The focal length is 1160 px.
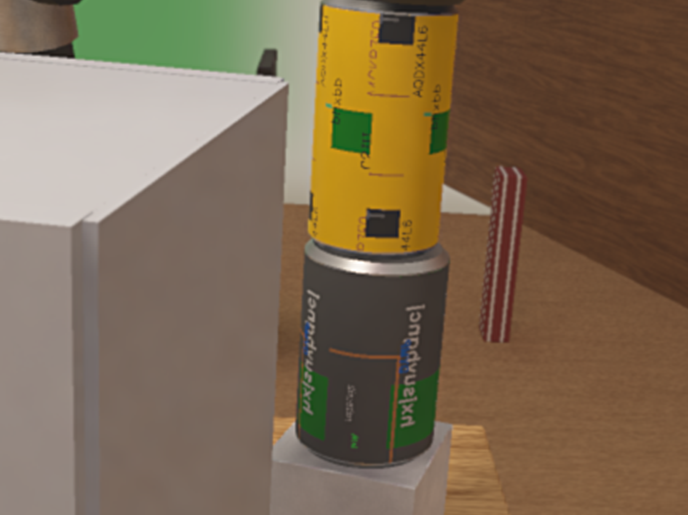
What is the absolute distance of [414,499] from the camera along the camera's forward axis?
1.888ft

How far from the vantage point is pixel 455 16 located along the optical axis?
54.5 centimetres

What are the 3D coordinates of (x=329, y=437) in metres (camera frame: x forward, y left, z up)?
(0.586, 0.007, -0.091)

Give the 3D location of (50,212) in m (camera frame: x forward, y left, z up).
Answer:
(0.261, 0.065, 0.010)

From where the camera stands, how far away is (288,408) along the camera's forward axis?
294.0cm

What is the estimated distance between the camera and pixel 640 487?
263.5 cm

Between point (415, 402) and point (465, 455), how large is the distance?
0.695ft

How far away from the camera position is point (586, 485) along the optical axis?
2629mm

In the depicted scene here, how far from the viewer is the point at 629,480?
2.663 meters

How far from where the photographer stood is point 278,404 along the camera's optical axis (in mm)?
2964

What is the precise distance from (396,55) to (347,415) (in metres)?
0.179

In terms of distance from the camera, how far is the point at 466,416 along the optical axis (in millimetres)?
2953

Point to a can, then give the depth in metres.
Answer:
(369, 356), 0.568 metres
